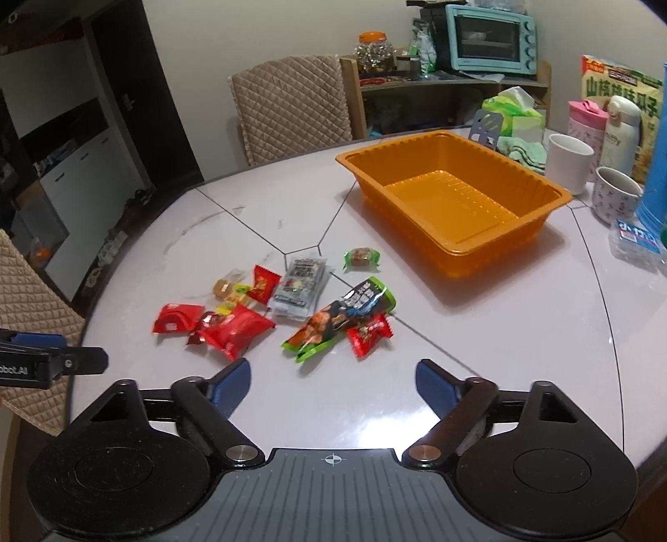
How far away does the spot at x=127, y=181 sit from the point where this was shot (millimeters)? I'd say 2467 mm.
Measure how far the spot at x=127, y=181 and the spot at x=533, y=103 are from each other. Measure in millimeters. About 3219 mm.
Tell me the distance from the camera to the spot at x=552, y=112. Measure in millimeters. I'd estimate 969 mm.
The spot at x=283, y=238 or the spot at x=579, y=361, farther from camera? It's the spot at x=283, y=238.
